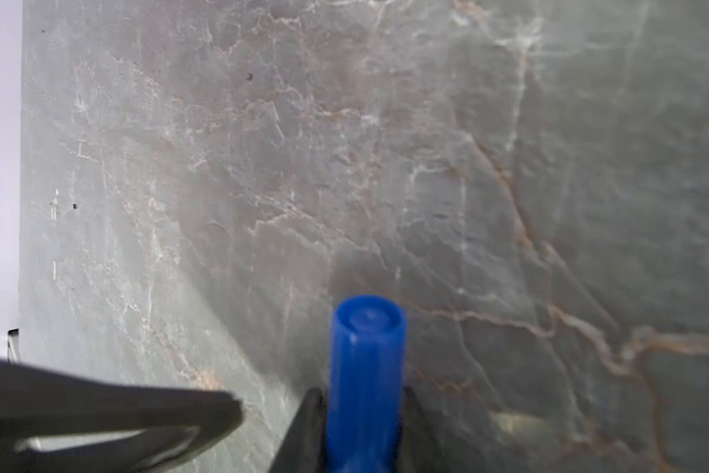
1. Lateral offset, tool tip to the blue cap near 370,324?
Best guess: 0.3 cm to the right.
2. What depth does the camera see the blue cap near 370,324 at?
Somewhere near 7.2 cm.
